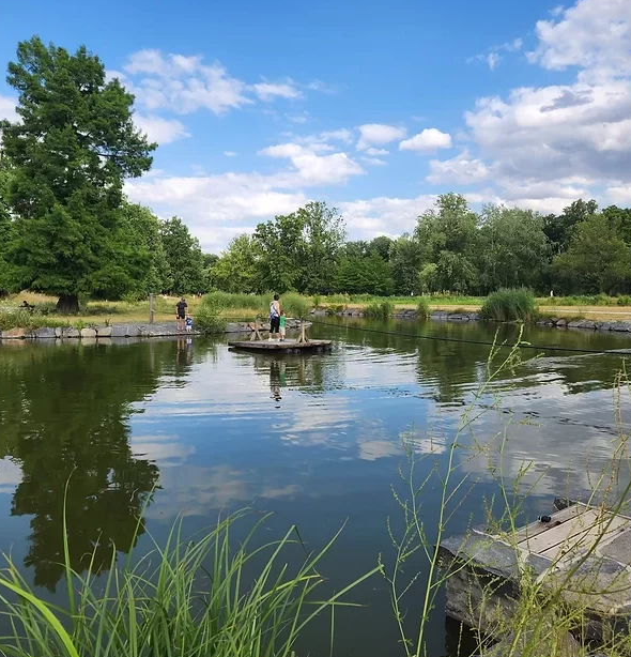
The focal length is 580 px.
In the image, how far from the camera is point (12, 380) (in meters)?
12.7

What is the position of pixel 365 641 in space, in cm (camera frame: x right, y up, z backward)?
(31, -194, -356)

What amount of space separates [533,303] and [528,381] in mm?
21250

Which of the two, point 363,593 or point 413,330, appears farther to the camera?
point 413,330

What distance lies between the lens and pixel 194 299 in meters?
51.8

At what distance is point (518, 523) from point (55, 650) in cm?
381

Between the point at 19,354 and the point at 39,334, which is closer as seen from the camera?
the point at 19,354

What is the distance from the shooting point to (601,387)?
12.1m

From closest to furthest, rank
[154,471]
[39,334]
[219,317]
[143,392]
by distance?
[154,471]
[143,392]
[39,334]
[219,317]

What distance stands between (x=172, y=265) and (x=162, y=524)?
5971 centimetres

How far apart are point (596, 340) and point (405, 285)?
44936mm

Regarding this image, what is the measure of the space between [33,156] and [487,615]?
29.8 m

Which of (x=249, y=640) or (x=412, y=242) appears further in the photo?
(x=412, y=242)

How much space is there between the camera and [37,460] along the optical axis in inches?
276

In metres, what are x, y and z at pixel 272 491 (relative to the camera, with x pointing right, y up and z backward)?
(-0.44, -1.66, -5.85)

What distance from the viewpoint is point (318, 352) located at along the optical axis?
60.1ft

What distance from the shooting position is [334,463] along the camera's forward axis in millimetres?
6826

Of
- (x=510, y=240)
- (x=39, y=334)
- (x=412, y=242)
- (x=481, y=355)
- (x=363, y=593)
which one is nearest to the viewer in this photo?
(x=363, y=593)

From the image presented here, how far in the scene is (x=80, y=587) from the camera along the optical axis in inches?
161

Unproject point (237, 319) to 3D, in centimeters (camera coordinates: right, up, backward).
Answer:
(-414, 48, -3071)

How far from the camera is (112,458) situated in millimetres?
7065

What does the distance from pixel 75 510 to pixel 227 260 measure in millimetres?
61317

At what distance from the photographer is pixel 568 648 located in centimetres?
246
